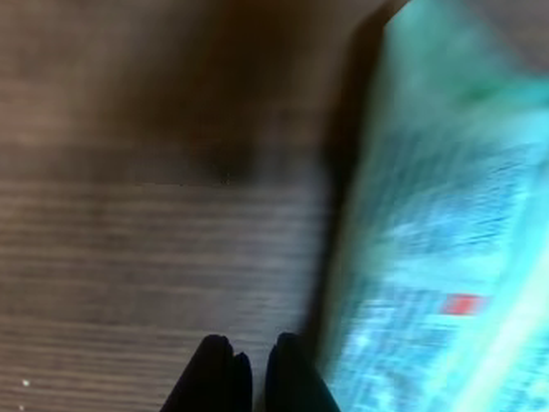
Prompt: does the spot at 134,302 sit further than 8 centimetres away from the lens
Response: Yes.

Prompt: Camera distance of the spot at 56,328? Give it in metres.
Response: 0.148

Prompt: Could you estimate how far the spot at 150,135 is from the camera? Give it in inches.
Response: 4.8

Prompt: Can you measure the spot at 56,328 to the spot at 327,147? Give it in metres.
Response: 0.091

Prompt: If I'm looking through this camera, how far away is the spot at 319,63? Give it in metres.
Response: 0.112

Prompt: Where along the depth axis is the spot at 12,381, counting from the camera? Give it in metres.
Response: 0.158

